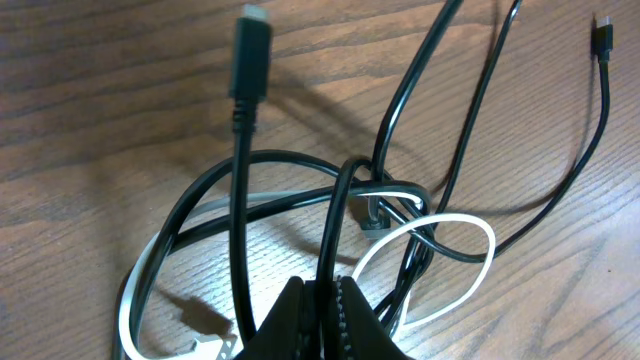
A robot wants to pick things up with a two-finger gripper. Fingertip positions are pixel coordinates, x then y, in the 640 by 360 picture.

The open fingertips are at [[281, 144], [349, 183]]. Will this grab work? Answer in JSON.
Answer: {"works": false, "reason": "slips"}

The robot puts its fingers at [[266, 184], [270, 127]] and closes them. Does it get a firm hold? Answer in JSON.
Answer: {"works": true}

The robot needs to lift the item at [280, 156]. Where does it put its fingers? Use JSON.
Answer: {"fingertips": [[314, 198], [318, 130]]}

